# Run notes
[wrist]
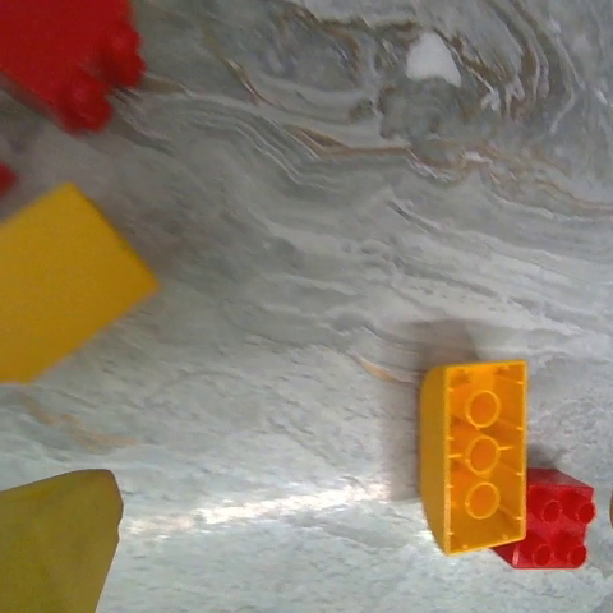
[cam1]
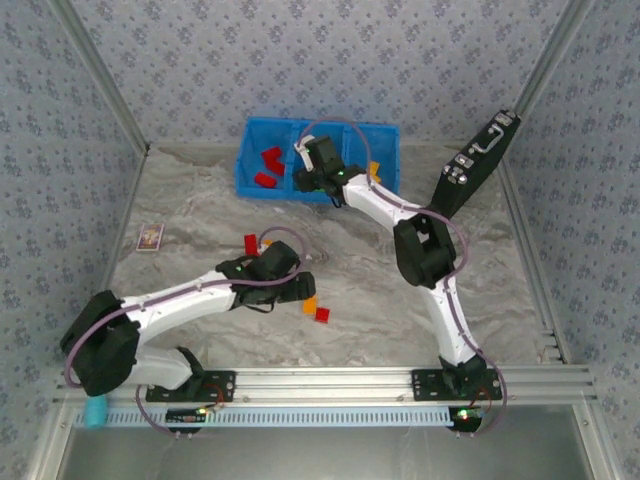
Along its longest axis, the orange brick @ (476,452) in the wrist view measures 2.6 inches.
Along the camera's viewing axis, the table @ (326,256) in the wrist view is 6.7 inches out.
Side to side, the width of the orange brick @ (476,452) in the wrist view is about 1.4 inches.
